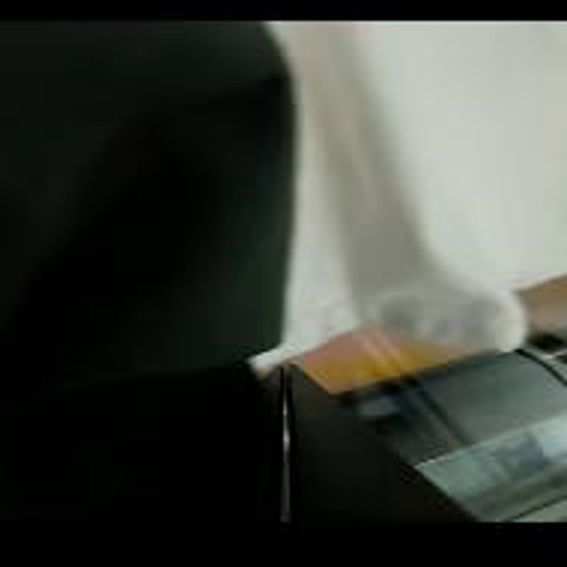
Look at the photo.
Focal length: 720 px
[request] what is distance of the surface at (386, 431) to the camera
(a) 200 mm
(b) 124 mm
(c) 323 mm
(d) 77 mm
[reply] (c)
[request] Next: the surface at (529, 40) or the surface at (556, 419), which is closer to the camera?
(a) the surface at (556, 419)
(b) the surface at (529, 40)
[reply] (b)
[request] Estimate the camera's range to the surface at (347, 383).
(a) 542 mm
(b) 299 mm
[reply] (b)
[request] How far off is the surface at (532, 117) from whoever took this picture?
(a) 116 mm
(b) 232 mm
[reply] (b)
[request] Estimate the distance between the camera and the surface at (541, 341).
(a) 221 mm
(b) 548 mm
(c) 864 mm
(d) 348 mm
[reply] (d)
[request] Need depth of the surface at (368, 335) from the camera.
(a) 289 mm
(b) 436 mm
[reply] (a)
